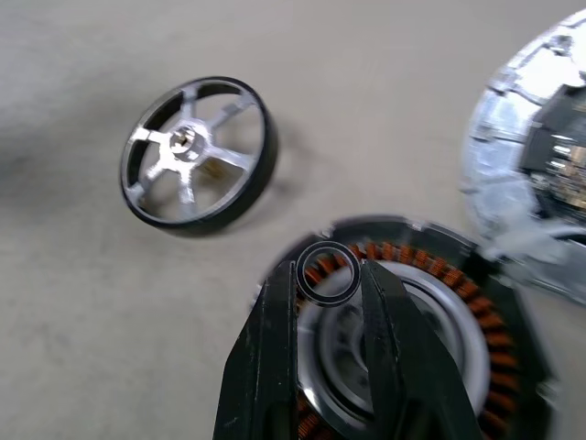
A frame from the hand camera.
What's the camera depth reading for the point at (393,362)?
2.5 in.

Do you think the point at (376,270) or the point at (115,425) is closer to the camera?
The point at (376,270).

Between the point at (172,316) and the point at (307,419), which is at greater depth?
The point at (172,316).

I'd like the distance from the camera to the point at (406,323).
2.8 in.

Tell me if the point at (296,126) is nearer to the camera than 4 in.
Nope.

Work out how far the point at (115,425) is from the point at (406,323).
4.5 in.

